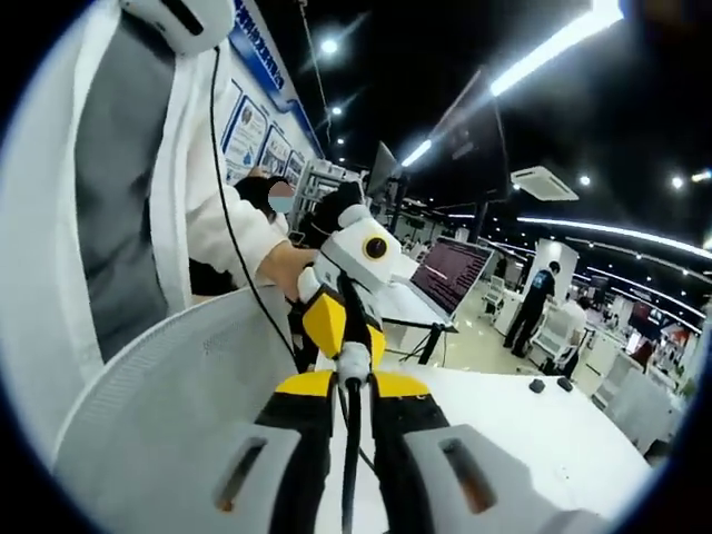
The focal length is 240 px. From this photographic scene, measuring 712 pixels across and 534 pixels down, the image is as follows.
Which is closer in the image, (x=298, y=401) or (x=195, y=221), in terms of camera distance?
(x=298, y=401)

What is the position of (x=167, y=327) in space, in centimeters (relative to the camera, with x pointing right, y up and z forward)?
(-16.2, -5.1, 15.0)

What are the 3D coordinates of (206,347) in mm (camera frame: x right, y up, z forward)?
(-151, -80, 193)

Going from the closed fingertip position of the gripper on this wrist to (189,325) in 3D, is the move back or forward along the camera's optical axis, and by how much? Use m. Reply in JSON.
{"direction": "forward", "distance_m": 0.052}

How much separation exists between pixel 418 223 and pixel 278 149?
9.912ft

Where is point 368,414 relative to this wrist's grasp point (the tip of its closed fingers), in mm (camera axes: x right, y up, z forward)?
(22, -229, 277)

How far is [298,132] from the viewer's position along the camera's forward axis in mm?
2999

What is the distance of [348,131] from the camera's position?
3.830 metres

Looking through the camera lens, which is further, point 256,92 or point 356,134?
point 356,134

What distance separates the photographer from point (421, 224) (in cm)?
450.2

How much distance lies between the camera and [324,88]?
8.442ft

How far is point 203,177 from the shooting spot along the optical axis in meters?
0.256

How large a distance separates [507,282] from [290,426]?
592.8cm

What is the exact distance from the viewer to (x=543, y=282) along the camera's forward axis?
8.371 ft

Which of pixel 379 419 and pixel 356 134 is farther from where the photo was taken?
pixel 356 134

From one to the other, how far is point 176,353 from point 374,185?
1.406 m

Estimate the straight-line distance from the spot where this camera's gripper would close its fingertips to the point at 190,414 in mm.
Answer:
173

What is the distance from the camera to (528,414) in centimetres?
44.5

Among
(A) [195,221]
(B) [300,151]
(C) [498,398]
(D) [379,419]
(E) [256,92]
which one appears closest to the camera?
(D) [379,419]

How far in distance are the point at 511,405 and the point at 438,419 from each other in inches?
27.42

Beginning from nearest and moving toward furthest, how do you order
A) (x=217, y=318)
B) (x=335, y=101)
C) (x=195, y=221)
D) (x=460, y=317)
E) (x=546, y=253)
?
(x=217, y=318) < (x=195, y=221) < (x=335, y=101) < (x=460, y=317) < (x=546, y=253)

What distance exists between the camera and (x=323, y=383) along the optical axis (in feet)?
0.306

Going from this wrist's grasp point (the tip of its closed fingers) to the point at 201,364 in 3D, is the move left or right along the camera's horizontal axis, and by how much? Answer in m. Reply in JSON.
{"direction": "left", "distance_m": 0.155}

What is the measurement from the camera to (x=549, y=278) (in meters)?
2.489

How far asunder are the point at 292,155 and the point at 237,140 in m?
1.407

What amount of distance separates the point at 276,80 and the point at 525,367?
452.0 centimetres

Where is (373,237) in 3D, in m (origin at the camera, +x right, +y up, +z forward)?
(0.018, 0.032, 0.246)
